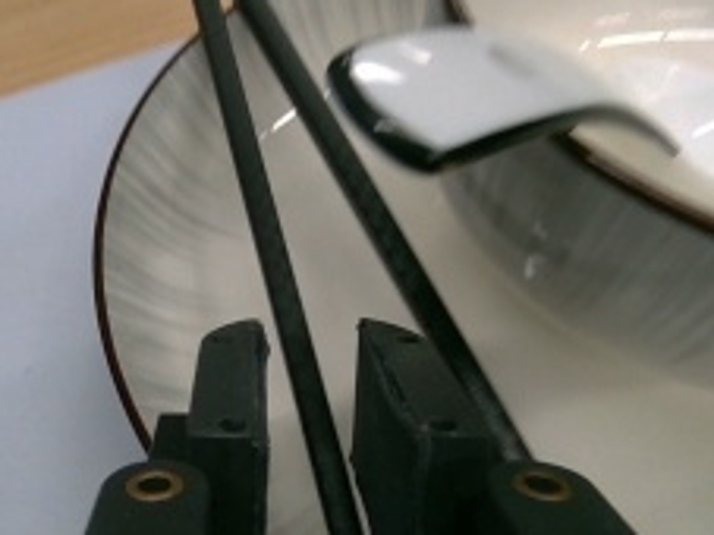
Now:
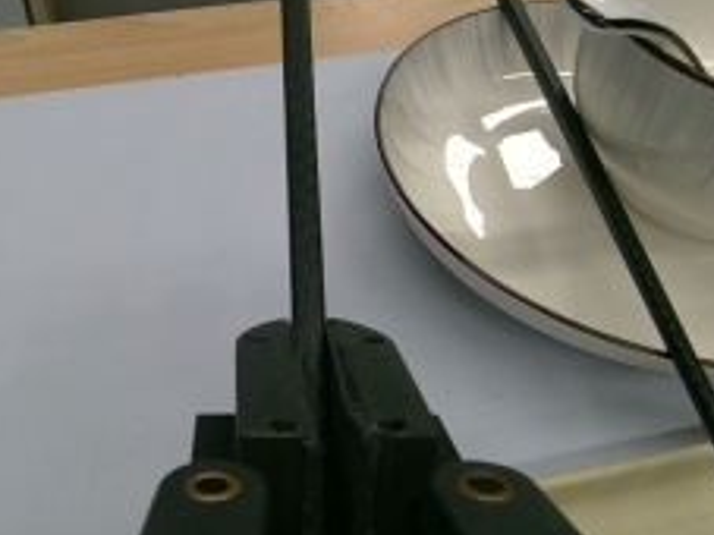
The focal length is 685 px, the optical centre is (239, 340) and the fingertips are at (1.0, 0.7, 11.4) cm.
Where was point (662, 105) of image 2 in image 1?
[573, 204]
